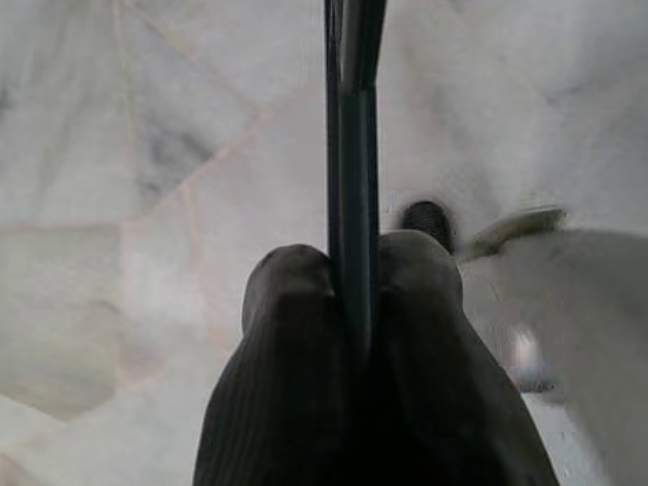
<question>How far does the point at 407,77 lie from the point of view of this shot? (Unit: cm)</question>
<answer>62.2 cm</answer>
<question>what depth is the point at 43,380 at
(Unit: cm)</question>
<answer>71.9 cm</answer>
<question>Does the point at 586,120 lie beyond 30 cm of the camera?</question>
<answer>Yes</answer>
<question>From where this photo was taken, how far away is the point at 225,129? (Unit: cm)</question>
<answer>64.6 cm</answer>
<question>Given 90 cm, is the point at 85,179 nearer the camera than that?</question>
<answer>Yes</answer>
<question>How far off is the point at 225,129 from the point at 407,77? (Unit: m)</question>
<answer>0.214 m</answer>
